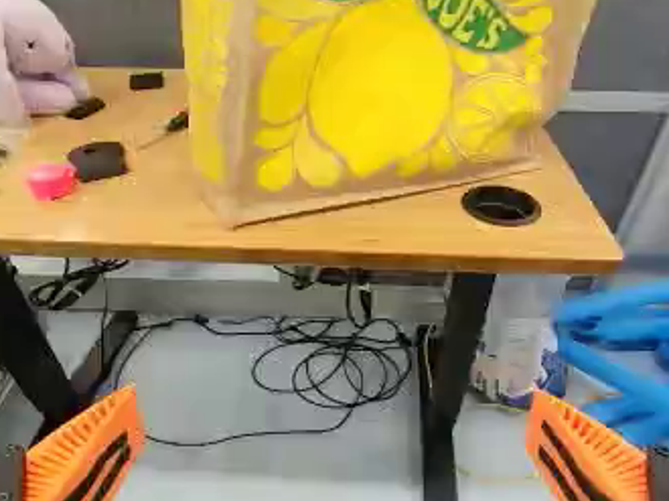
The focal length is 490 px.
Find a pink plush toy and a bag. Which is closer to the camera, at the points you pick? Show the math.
Pink plush toy: at (1, 63), depth ~ 69.1 cm
Bag: at (384, 27), depth ~ 53.9 cm
Comparison: 53.9 < 69.1
Closer: bag
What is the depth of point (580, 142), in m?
1.133
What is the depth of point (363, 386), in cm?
128.6
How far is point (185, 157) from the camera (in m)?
0.684
